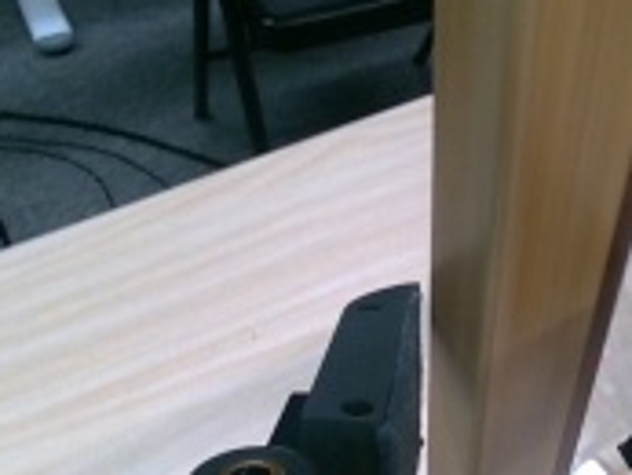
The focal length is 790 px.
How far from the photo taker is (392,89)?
1.508m

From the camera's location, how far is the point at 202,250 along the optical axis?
374mm

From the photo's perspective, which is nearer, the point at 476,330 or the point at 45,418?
the point at 476,330

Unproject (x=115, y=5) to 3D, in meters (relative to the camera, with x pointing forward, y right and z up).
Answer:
(1.757, -0.392, 0.466)

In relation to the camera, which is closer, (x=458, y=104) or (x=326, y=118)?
(x=458, y=104)

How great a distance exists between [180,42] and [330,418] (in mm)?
1649

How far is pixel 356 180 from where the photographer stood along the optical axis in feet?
1.312

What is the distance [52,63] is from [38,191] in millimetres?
348

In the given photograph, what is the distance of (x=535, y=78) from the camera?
2.65 inches

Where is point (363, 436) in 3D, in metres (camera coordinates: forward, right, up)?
(0.075, 0.005, -0.019)

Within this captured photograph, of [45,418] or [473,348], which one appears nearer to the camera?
[473,348]

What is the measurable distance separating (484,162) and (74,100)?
5.076ft

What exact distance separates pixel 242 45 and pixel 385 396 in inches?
37.10

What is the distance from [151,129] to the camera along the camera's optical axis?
147.2cm

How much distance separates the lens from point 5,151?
4.766 feet

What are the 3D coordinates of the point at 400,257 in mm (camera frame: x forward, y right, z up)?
(362, 39, -9)

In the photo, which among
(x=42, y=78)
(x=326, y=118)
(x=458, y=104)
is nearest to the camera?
(x=458, y=104)

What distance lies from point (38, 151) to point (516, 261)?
145.6 centimetres

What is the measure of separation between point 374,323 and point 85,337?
0.878 ft

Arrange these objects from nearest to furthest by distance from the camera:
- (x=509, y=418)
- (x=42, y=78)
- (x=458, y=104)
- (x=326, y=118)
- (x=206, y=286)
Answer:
(x=458, y=104) → (x=509, y=418) → (x=206, y=286) → (x=326, y=118) → (x=42, y=78)

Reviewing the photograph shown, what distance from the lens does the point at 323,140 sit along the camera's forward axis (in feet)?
1.392

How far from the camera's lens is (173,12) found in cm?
172.8

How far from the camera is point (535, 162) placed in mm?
73
